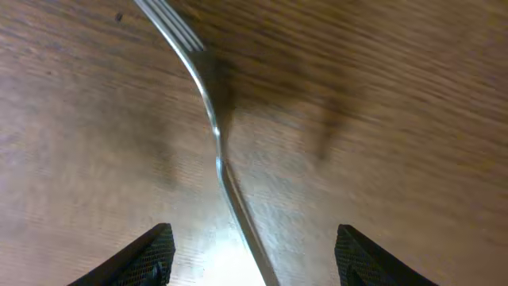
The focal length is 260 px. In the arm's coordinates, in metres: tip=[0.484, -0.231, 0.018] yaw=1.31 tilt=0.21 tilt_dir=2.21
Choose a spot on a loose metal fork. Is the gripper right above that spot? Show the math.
Loose metal fork: pixel (211, 119)
Going straight down, the gripper lands at: (244, 203)
Offset right in the picture ≈ -0.013 m
Offset up in the picture ≈ 0.039 m
Picture right, in the arm's axes = (cos(yaw), sin(yaw)) = (cos(1.31), sin(1.31)) = (0.258, 0.966)
Picture up, in the arm's axes = (-sin(yaw), cos(yaw)) = (-0.966, 0.258)
Move = offset right × picture right + offset up × picture up = -0.013 × (0.258, 0.966) + 0.039 × (-0.966, 0.258) = (-0.041, -0.002) m
Target = tip + move = (0.484, -0.231) + (-0.041, -0.002) = (0.443, -0.233) m
Length of the move = √((-0.041)² + (-0.002)²) = 0.041 m
Lined up (within 0.02 m)? 0.041 ≥ 0.02, so no
